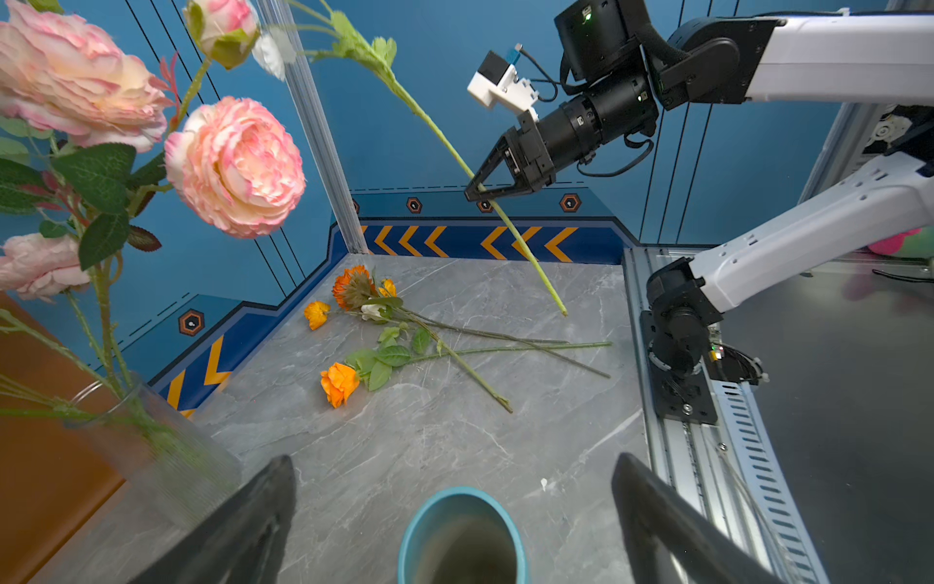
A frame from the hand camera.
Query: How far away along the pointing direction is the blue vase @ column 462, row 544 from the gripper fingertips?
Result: 7.1 centimeters or so.
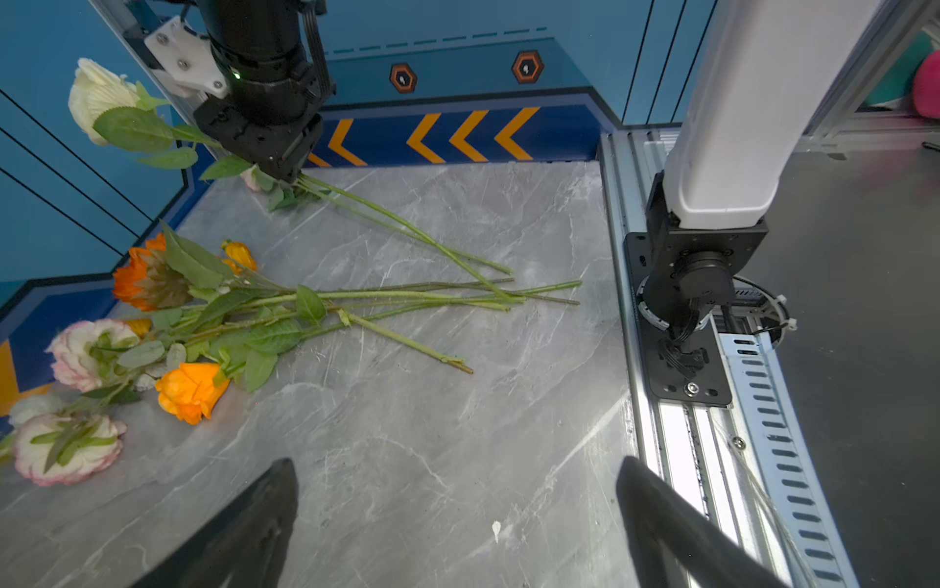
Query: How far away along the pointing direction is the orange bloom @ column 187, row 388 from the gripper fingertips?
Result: 21.2 centimeters or so.
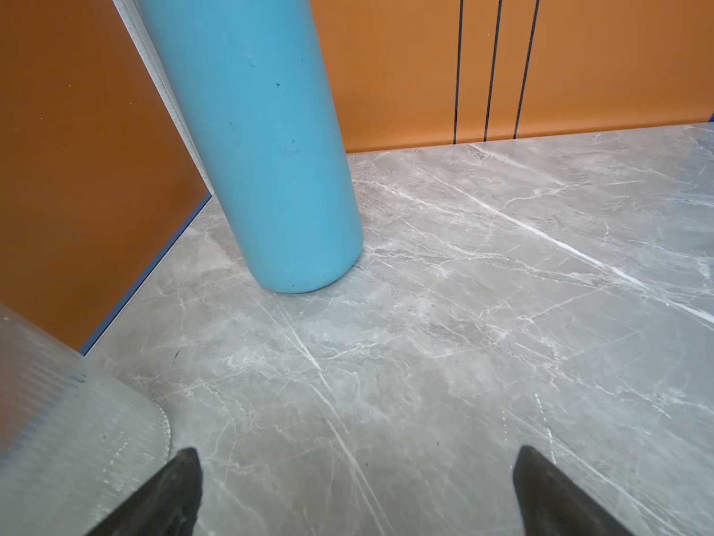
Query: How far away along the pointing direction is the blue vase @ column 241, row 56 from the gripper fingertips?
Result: 11.6 centimeters or so.
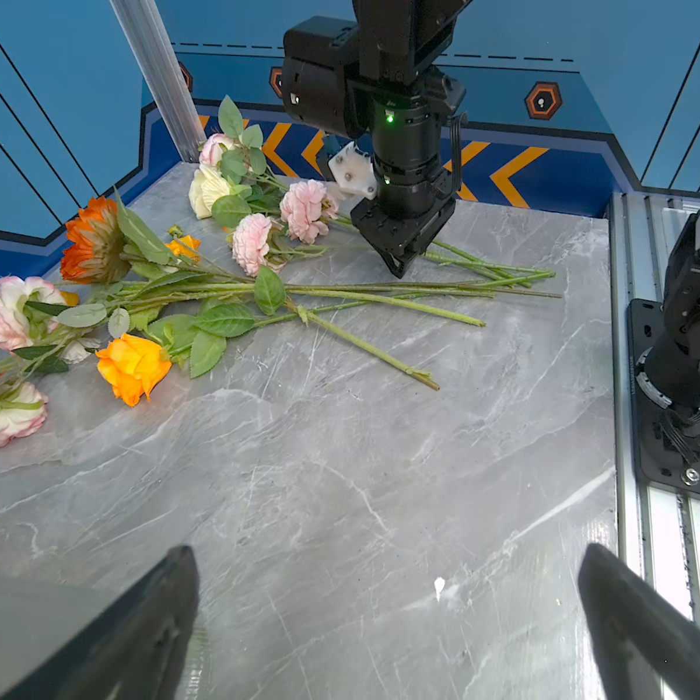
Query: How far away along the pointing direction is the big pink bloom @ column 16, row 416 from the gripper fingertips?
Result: 24.4 centimeters or so.
